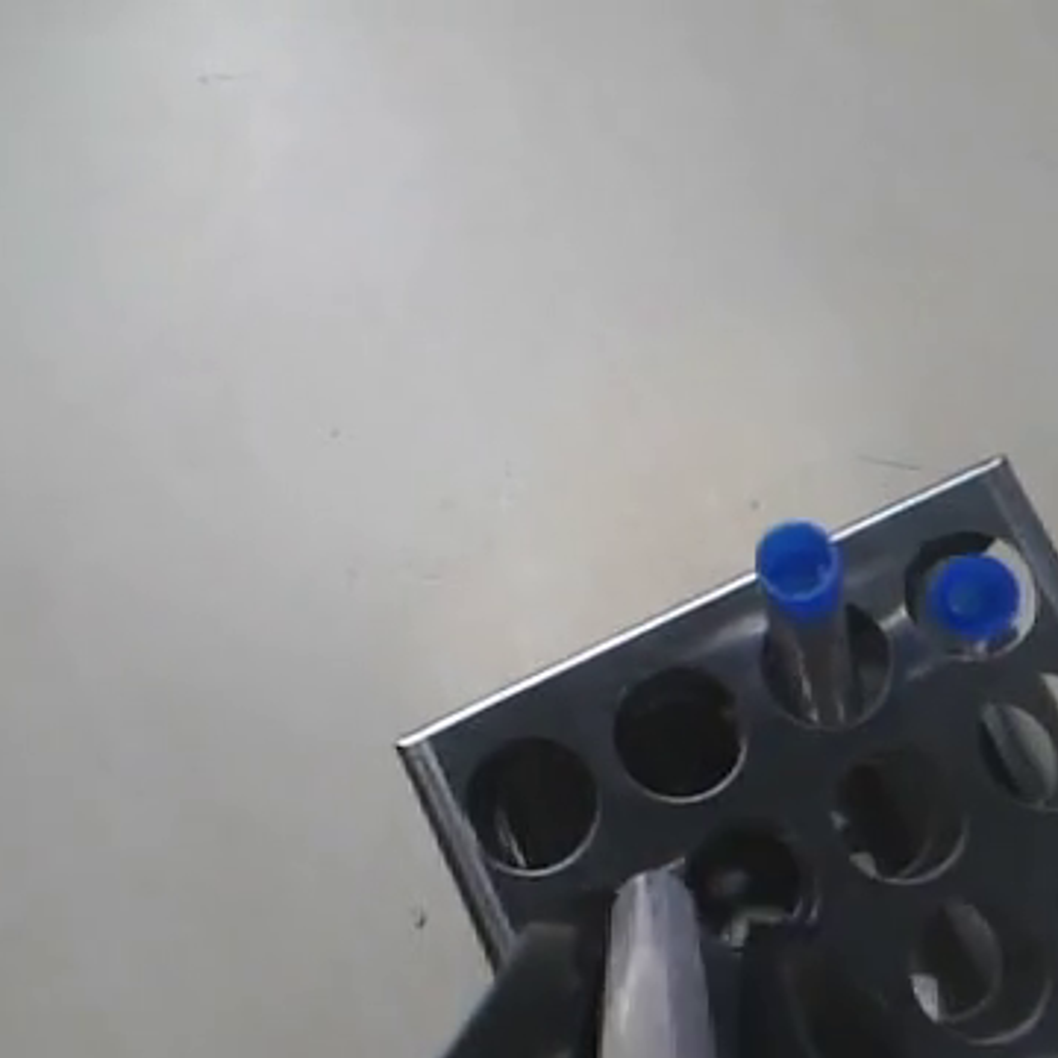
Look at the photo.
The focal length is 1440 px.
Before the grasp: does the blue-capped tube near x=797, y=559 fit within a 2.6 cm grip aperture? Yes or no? Yes
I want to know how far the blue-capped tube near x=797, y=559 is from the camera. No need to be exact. The camera is separated from the blue-capped tube near x=797, y=559 by 8 in.
